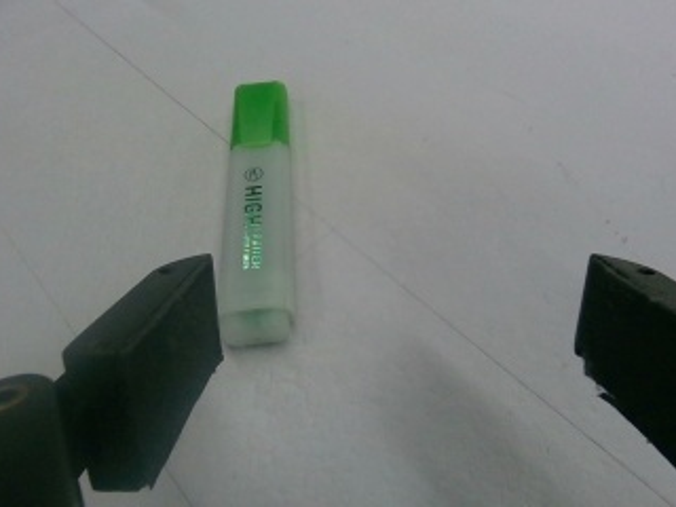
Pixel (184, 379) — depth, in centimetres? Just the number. 8.3
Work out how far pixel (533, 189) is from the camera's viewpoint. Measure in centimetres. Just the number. 18.2
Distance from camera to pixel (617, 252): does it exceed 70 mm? Yes.
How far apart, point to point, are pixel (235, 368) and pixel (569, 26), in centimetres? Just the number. 24.0
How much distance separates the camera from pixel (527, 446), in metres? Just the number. 0.132
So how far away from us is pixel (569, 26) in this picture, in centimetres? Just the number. 23.9
